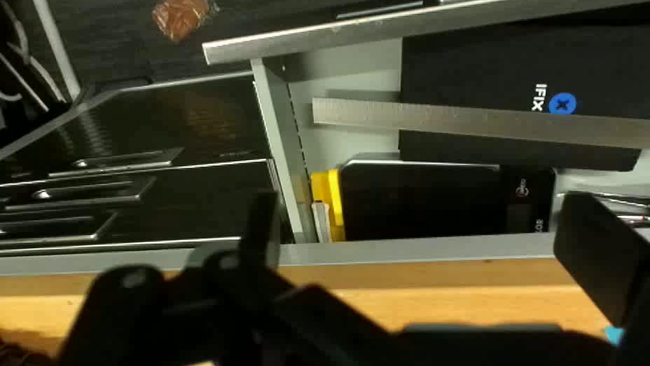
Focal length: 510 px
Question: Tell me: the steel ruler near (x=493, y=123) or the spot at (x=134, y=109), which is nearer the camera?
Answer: the steel ruler near (x=493, y=123)

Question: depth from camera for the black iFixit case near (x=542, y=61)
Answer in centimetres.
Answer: 42.0 centimetres

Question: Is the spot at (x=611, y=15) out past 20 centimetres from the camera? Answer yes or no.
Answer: yes

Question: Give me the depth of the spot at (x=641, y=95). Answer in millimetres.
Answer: 413 millimetres

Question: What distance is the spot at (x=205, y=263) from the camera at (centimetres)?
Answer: 11.3 centimetres

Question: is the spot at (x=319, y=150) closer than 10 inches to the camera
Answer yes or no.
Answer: no

